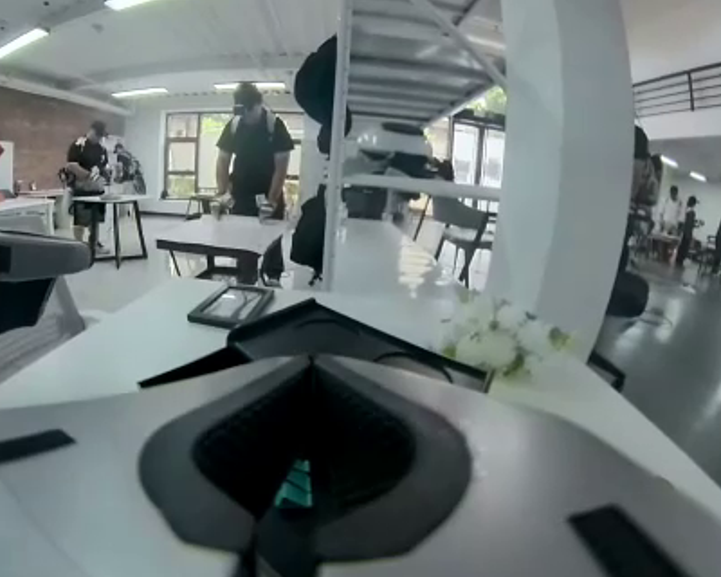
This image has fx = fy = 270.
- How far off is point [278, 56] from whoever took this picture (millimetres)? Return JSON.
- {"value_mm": 2869}
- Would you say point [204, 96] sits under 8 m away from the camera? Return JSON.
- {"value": true}
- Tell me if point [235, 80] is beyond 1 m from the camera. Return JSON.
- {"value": true}
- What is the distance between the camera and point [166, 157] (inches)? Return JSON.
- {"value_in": 137.3}
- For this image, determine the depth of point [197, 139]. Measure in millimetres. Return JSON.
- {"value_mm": 3436}
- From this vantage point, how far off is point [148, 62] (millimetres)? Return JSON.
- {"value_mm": 2376}
